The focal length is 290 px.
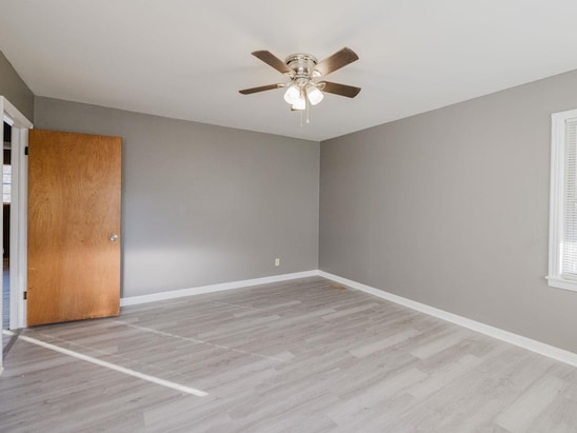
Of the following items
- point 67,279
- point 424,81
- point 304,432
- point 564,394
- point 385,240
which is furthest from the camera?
point 385,240

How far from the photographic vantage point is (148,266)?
12.9 feet

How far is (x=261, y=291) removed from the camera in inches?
174

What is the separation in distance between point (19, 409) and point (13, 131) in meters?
2.62

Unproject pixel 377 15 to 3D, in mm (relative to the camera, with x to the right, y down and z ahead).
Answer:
(548, -1233, 1784)

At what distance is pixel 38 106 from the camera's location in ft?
11.0

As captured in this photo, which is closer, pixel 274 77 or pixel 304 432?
pixel 304 432

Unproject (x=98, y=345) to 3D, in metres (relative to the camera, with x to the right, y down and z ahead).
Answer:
(-1.76, 1.19, 2.76)

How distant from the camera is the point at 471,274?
3139mm

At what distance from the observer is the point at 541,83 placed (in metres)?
2.59

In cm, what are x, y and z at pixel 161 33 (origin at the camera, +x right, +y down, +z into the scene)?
(-87, -126, 203)

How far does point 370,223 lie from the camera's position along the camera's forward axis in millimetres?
4352

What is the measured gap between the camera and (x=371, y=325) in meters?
3.21

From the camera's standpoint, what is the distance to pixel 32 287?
123 inches

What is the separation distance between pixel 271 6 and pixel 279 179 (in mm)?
3263

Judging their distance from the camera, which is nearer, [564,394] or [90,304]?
[564,394]

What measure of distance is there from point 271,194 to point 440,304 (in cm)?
291

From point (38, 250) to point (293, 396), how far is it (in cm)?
302

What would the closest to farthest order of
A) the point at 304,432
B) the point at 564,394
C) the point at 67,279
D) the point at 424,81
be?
1. the point at 304,432
2. the point at 564,394
3. the point at 424,81
4. the point at 67,279

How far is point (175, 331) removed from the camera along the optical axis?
3.05 metres

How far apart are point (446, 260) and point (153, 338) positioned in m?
3.28

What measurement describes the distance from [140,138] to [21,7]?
6.81ft

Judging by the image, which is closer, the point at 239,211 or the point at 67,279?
the point at 67,279
